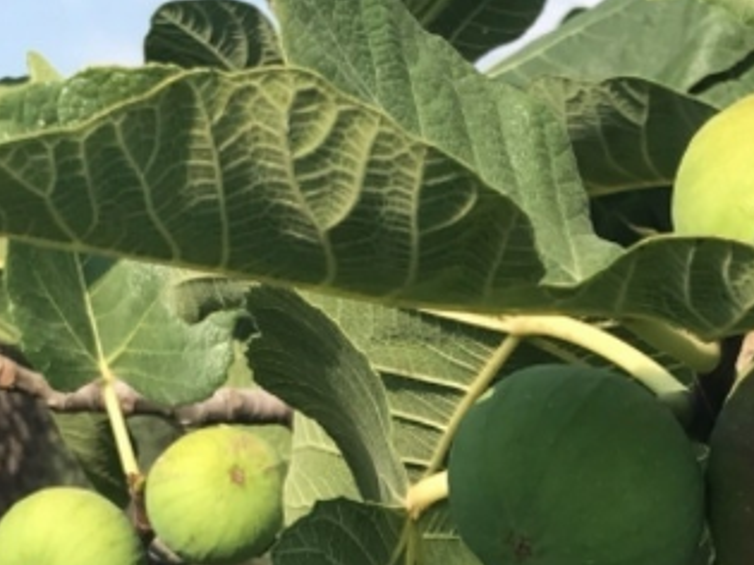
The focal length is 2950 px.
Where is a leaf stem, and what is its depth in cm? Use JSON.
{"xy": [582, 341], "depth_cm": 45.1}
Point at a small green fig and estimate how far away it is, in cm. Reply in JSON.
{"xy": [578, 494], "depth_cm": 42.8}
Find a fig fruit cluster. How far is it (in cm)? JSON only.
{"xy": [106, 549], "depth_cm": 62.1}
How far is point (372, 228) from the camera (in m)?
0.382
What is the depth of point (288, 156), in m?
0.371
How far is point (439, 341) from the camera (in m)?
0.506
